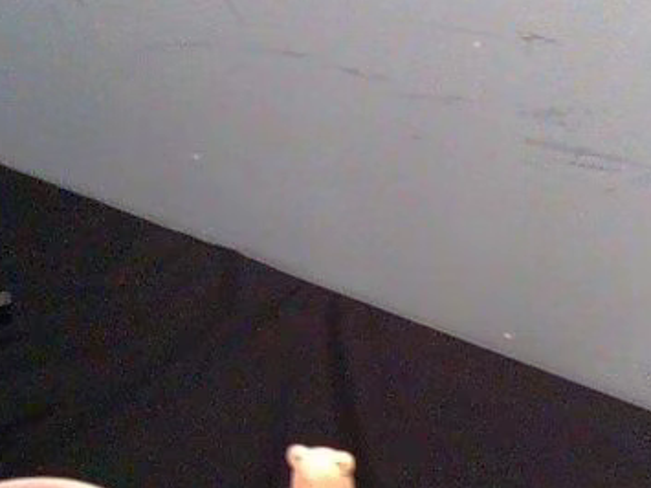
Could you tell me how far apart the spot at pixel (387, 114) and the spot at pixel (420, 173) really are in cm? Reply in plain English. Around 4.5 cm.
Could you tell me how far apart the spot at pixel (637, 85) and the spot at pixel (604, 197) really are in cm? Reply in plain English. Around 6.9 cm.
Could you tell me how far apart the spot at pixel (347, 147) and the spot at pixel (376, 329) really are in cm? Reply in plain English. Around 13.3 cm.
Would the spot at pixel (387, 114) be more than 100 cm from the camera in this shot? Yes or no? no
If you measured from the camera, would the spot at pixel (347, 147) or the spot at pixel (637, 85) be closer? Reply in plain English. Should be the spot at pixel (637, 85).
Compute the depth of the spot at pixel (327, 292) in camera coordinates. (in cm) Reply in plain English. The camera is 57.3 cm from the spot at pixel (327, 292).
